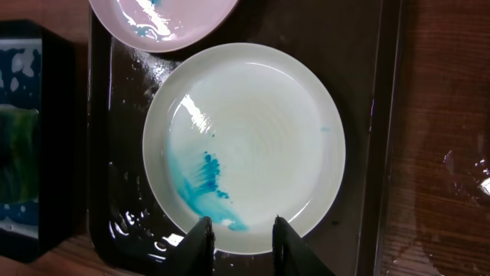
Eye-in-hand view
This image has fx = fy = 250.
Input: Where does the tray at (367, 115) sit, left or right, with respect to the gripper?
Output: right
Input: How far forward is the tray at (367, 115), measured from the fingertips along where the gripper points (cm)? Digits only.
Output: 12.4
